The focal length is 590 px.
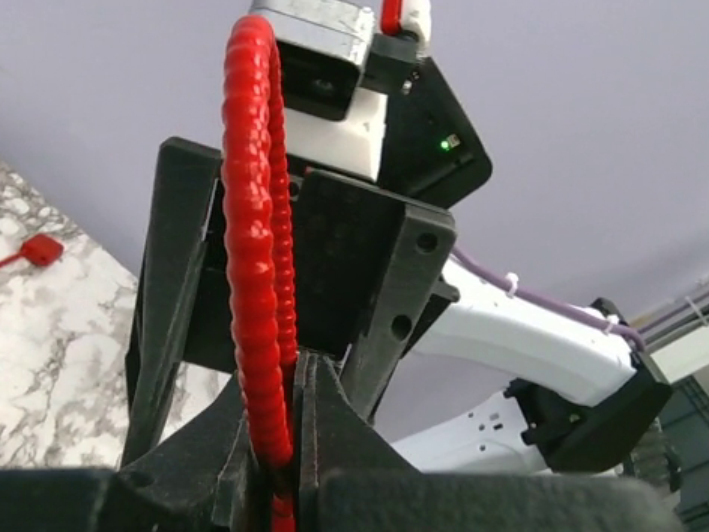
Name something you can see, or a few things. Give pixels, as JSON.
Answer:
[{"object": "red cable lock", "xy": [259, 224]}]

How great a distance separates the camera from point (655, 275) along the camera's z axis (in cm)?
77.2

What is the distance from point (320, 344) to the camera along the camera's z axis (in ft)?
0.795

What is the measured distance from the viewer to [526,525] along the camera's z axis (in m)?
0.032

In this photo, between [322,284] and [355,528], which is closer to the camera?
[355,528]

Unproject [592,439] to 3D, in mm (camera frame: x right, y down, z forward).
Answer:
(185, 135, 463)

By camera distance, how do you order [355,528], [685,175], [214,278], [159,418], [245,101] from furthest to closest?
[685,175], [214,278], [159,418], [245,101], [355,528]

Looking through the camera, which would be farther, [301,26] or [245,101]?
[301,26]

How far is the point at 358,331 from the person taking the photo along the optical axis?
0.236m

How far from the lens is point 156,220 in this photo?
0.208 metres

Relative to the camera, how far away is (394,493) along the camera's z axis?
3.3 centimetres

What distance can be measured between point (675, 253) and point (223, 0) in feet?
2.017

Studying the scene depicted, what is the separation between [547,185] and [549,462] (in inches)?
13.81

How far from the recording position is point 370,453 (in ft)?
0.269

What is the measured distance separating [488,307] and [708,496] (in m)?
2.427

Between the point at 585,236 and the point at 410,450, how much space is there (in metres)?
0.371

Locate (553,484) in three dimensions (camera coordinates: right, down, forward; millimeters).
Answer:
(11, 13, 34)

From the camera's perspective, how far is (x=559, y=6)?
620 mm
